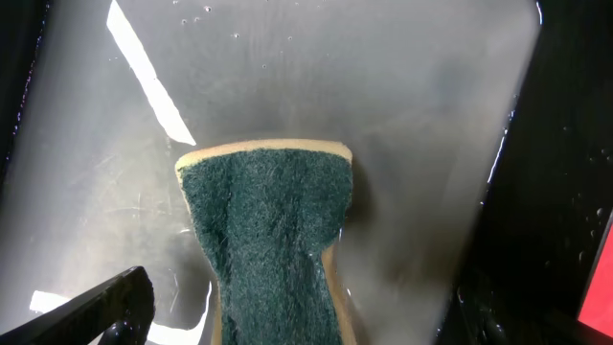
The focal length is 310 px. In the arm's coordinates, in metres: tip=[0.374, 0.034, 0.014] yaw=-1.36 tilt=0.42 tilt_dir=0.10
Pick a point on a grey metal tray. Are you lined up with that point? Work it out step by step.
Grey metal tray: pixel (383, 115)
Spot straight below the gripper: (303, 283)
Offset right in the picture ≈ 0.029 m
Offset up in the picture ≈ 0.054 m
Picture right, in the arm's axes = (cos(yaw), sin(yaw)) = (cos(-1.36), sin(-1.36)) = (0.209, -0.978)
Picture up, in the arm's axes = (-sin(yaw), cos(yaw)) = (0.978, 0.209)
Move = offset right × picture right + offset up × picture up = 0.029 × (0.209, -0.978) + 0.054 × (0.978, 0.209) = (0.059, -0.017) m
Goal = tip + move = (0.374, 0.034) + (0.059, -0.017) = (0.433, 0.017) m
Distance to move = √(0.059² + (-0.017)²) = 0.061 m
Lined up (within 0.02 m)? 0.061 ≥ 0.02, so no
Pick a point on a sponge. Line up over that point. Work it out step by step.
Sponge: pixel (269, 241)
Spot straight below the gripper: (303, 283)
Offset right in the picture ≈ -0.010 m
Offset up in the picture ≈ 0.014 m
Picture right, in the arm's axes = (cos(yaw), sin(yaw)) = (cos(-1.36), sin(-1.36)) = (0.209, -0.978)
Picture up, in the arm's axes = (-sin(yaw), cos(yaw)) = (0.978, 0.209)
Move = offset right × picture right + offset up × picture up = -0.010 × (0.209, -0.978) + 0.014 × (0.978, 0.209) = (0.012, 0.013) m
Goal = tip + move = (0.374, 0.034) + (0.012, 0.013) = (0.386, 0.047) m
Distance to move = √(0.012² + 0.013²) = 0.018 m
Lined up to begin with (within 0.02 m)? 0.018 < 0.02, so yes
